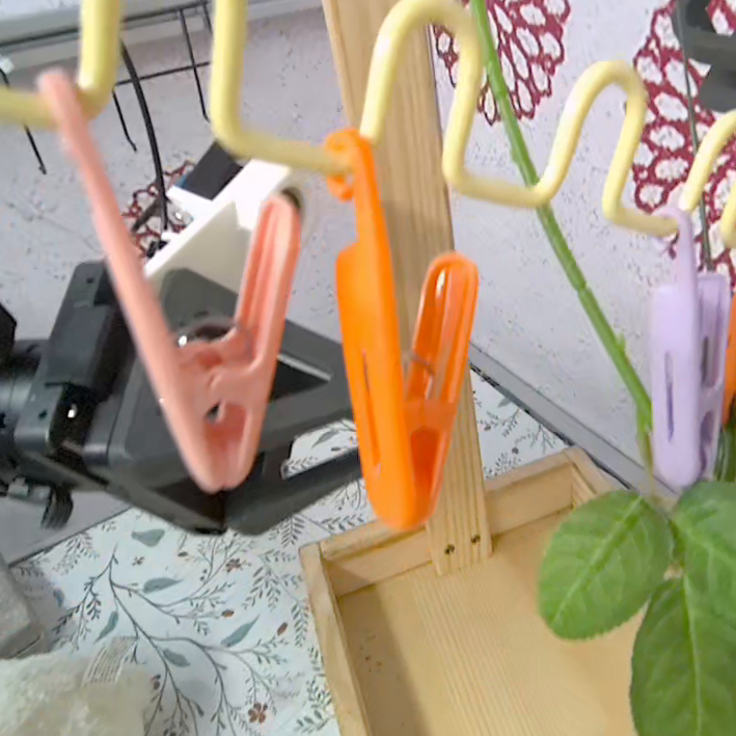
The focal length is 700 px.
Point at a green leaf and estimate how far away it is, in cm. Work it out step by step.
Position in the image: (604, 560)
Opposite edges: (546, 620), (658, 508)
Apparent size = √((658 − 546)² + (620 − 508)²) = 158 px
Real size ≈ 5.1 cm
Distance from the camera = focal length × real size ÷ apparent size = 700 × 5.1 ÷ 158 = 22.6 cm
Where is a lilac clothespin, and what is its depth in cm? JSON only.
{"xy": [687, 305], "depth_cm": 20.6}
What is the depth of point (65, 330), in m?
0.231
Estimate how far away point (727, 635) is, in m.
0.237
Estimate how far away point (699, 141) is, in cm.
47.2
